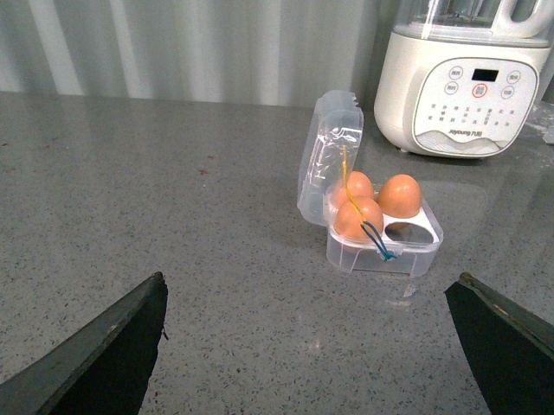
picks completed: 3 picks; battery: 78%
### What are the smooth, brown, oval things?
Eggs.

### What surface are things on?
They are on a grey speckled countertop.

### Using depth, how far is the spot at pixel 200,390 from the box at 359,257 (inches)? Format: JSON
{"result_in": 6.4}

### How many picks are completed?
3 picks have been completed.

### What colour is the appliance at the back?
The appliance is a cream white colour.

### Order the box at 359,257 and the spot at pixel 346,400 by distance to the camera: which is closest? Format: JSON
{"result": "spot at pixel 346,400"}

